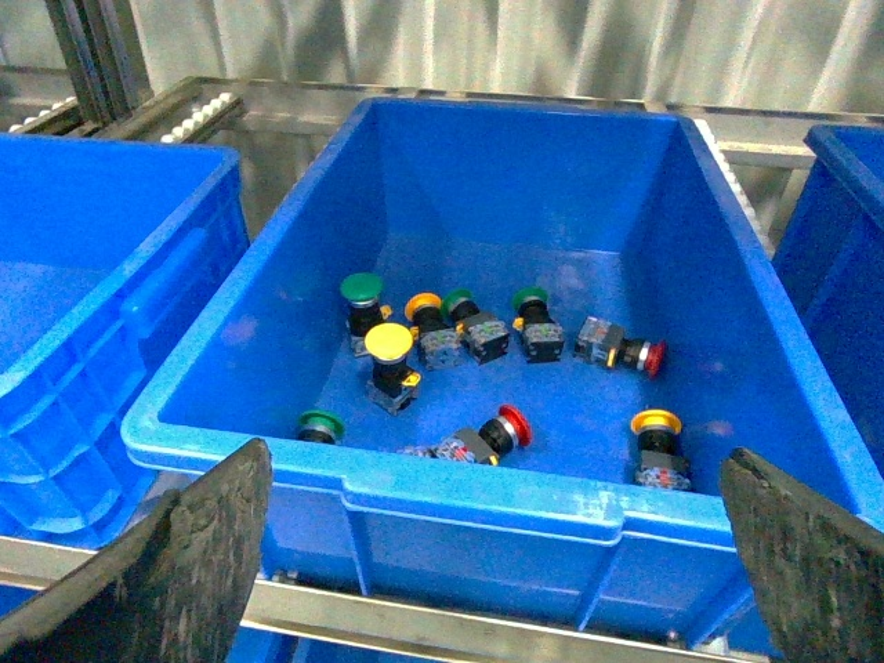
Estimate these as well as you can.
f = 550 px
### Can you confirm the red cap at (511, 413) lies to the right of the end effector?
yes

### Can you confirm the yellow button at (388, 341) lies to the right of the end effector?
no

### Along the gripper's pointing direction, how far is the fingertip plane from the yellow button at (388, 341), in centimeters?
Around 32.5 centimeters forward.

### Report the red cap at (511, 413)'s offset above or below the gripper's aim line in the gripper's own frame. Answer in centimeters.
Go 20.8 centimeters down.

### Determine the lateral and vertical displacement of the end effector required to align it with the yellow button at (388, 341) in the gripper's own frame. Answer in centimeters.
Shift 5.2 centimeters left and 16.5 centimeters down.

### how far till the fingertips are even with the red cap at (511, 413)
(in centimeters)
About 28.2 centimeters along the axis.

